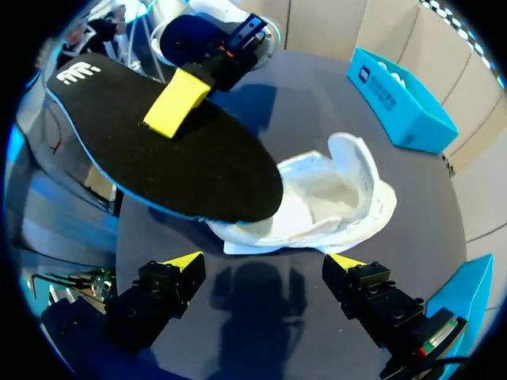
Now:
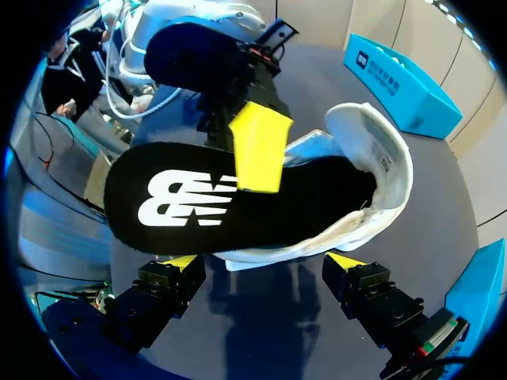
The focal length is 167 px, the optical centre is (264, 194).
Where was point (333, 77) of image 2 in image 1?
[333, 91]
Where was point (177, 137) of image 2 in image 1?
hidden
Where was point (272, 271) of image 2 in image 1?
[266, 270]
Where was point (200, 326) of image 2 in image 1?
[200, 317]
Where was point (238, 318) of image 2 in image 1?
[235, 311]
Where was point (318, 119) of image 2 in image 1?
[316, 134]
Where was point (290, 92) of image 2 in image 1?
[291, 106]
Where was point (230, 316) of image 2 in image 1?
[227, 308]
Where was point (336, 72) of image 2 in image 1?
[337, 85]
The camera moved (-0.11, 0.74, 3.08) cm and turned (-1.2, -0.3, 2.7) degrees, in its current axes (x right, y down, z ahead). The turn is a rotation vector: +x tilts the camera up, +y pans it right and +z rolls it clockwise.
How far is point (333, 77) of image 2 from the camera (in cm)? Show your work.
In image 1: (333, 91)
Lens distortion: too large to triangulate
Depth ≈ 36.4 cm
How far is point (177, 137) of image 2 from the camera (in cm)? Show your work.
In image 1: hidden, so can't triangulate
Depth ≈ 27.5 cm
